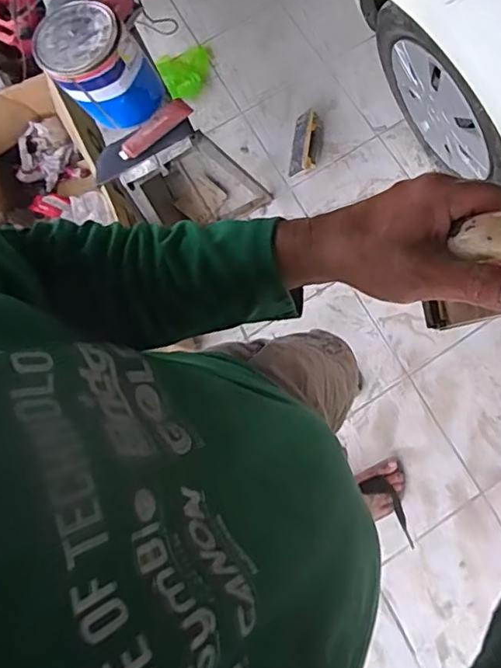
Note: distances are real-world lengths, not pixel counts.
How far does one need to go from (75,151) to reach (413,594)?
152.9 centimetres

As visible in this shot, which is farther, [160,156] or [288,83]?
[288,83]

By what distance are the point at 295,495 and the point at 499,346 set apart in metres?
1.183

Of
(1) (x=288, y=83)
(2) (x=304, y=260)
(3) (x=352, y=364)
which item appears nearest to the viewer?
(2) (x=304, y=260)

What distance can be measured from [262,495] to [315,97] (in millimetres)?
1571

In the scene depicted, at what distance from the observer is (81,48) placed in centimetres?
106.2

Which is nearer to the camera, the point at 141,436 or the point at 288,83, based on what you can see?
the point at 141,436

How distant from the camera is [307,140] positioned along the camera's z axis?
160.3cm

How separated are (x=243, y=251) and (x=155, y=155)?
0.949 meters

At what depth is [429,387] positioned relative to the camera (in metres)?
1.507

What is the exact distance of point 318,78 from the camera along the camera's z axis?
1.675m

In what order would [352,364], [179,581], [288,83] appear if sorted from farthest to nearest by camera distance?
[288,83] → [352,364] → [179,581]

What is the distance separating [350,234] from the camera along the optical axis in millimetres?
323

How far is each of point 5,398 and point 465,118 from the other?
1.133 m

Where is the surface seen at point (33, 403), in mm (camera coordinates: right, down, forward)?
(-89, 23, 272)

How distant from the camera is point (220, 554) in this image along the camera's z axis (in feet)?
1.033

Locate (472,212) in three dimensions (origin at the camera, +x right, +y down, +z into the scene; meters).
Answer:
(0.134, -0.072, 0.306)

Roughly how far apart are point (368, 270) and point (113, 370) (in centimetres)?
14.8

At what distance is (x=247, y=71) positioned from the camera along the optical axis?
176.5cm

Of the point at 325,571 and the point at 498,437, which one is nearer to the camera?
the point at 325,571

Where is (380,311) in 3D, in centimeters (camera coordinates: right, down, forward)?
(36.8, -7.0, 152.3)

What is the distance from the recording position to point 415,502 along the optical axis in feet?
4.856

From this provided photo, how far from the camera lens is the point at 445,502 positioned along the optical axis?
144.0cm
